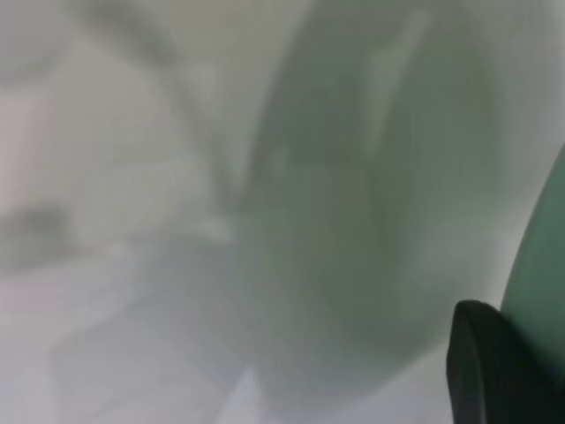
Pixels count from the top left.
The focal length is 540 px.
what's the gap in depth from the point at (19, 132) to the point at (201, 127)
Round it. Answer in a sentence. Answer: My estimate is 3 centimeters.
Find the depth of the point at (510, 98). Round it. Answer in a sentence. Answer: It's roughly 24 centimeters from the lens.
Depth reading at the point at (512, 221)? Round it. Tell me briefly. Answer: 26 centimeters.
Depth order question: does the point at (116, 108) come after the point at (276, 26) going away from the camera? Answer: nope
